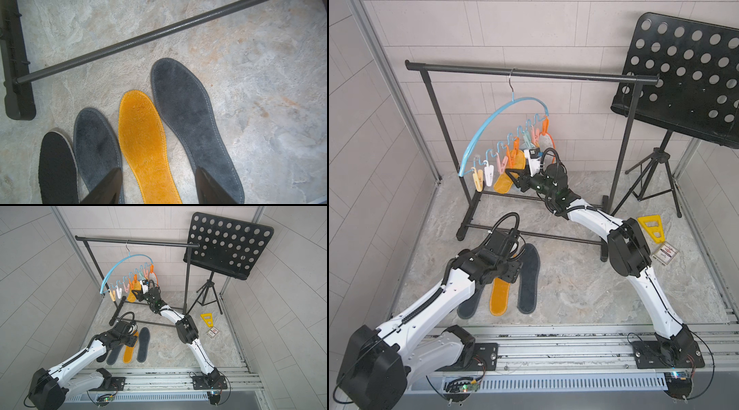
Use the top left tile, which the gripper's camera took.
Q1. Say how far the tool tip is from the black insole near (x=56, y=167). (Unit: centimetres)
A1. 21.4 centimetres

